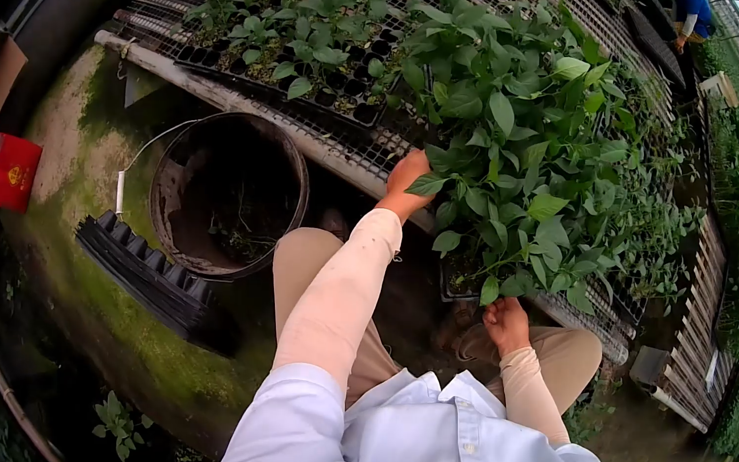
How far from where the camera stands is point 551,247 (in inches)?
14.01

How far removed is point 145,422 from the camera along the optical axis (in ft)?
2.40

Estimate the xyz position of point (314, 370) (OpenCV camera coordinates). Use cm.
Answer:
(-5.3, 12.5, 25.2)

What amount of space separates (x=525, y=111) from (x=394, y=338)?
2.192ft

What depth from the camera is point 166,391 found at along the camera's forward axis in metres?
0.75

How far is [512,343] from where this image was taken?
0.46 meters

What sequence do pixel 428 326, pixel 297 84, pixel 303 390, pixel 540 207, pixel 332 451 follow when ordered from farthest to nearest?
pixel 428 326 > pixel 297 84 > pixel 540 207 > pixel 303 390 > pixel 332 451

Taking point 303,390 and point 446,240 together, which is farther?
point 446,240

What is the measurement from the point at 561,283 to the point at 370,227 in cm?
28.1

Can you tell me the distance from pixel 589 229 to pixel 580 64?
27.0cm

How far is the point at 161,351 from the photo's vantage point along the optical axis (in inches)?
29.90

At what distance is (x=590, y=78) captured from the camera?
0.34 meters

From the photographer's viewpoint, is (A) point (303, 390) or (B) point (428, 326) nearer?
(A) point (303, 390)

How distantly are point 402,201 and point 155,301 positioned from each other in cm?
35.8

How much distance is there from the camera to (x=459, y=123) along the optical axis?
0.54 metres

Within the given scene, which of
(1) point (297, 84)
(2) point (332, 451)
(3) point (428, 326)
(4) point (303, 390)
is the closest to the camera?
(2) point (332, 451)

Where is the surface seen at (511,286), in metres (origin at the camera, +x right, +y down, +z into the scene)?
(0.205, 0.079, 0.401)

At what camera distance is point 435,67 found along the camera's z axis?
430 mm

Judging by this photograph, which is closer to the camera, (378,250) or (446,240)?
(378,250)

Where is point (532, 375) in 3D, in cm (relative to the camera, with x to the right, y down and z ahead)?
(27.0, 24.2, 41.2)

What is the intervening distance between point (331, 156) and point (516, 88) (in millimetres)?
370

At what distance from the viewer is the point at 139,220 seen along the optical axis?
78.9cm

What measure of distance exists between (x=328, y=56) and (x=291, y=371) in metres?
0.43
